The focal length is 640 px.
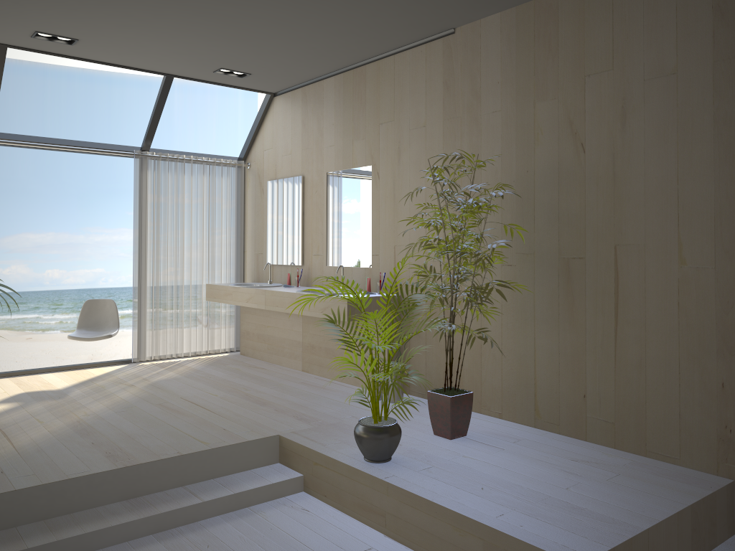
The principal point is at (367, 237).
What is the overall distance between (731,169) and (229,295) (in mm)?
4465

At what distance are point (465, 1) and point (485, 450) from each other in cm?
280

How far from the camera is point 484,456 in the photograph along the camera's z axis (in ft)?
11.4

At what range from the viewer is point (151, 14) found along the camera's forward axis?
4391mm

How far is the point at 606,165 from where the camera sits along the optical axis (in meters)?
3.70

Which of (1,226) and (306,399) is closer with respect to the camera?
(306,399)

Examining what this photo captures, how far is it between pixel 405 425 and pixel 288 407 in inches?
36.8

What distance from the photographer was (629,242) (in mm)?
3582

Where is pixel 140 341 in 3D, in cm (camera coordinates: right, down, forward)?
(-224, 103, 628)

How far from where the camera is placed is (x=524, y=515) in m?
2.72

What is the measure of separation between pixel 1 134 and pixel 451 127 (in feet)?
13.0

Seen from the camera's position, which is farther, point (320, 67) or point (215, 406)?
point (320, 67)

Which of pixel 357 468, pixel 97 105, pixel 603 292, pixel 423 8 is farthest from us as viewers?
pixel 97 105

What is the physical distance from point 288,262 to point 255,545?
353cm

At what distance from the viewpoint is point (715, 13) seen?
3.25 metres

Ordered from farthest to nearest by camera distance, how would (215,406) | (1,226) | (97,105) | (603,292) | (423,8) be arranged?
1. (97,105)
2. (1,226)
3. (215,406)
4. (423,8)
5. (603,292)

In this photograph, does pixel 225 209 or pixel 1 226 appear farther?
pixel 1 226

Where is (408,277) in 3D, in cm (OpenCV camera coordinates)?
(32, 31, 499)

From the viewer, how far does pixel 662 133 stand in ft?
11.3

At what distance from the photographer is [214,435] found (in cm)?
388

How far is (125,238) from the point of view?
52.0ft

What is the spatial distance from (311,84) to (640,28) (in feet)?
10.7

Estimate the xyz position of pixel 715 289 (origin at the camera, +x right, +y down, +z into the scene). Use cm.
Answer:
(177, 26, 323)
